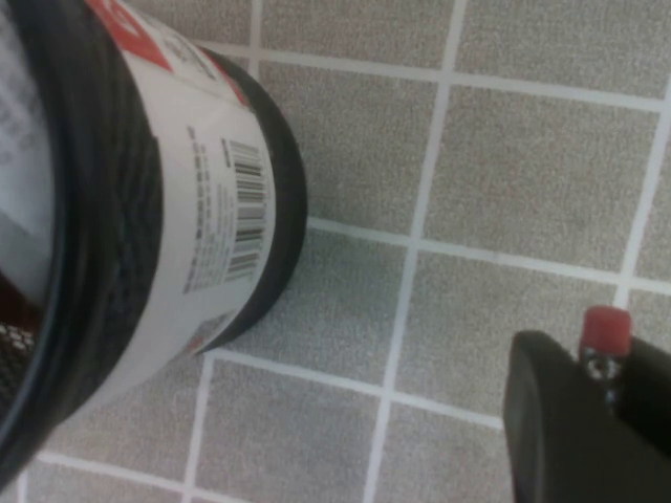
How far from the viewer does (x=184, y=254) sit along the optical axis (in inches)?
3.87

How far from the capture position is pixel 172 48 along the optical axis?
10.8cm

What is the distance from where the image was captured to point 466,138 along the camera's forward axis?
152 millimetres

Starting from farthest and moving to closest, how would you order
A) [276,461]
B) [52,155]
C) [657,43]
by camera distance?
[276,461]
[657,43]
[52,155]

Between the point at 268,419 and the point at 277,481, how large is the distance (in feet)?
0.06

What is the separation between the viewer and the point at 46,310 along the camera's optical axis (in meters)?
0.07

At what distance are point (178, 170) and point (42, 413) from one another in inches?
1.54

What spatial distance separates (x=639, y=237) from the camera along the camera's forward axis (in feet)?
0.47

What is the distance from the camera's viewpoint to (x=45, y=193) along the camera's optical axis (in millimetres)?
73

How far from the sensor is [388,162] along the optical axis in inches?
6.15

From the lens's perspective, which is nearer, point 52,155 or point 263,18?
point 52,155

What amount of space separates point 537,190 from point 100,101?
10.5cm

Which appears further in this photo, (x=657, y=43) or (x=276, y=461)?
(x=276, y=461)

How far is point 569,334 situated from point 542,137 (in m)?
0.05

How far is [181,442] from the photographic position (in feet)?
0.58

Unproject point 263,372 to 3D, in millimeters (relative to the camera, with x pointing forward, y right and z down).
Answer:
(169, -17, 30)

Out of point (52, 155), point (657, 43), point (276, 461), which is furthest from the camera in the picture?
point (276, 461)

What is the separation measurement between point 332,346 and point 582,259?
64mm

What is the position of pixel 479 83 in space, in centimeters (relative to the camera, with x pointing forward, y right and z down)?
(15.0, 3.6, -4.1)

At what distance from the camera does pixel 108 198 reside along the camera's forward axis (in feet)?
0.25

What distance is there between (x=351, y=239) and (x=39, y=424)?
0.10m

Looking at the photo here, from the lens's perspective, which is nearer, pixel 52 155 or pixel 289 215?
pixel 52 155

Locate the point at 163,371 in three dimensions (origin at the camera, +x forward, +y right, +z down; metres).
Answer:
(0.175, -0.045, 0.031)
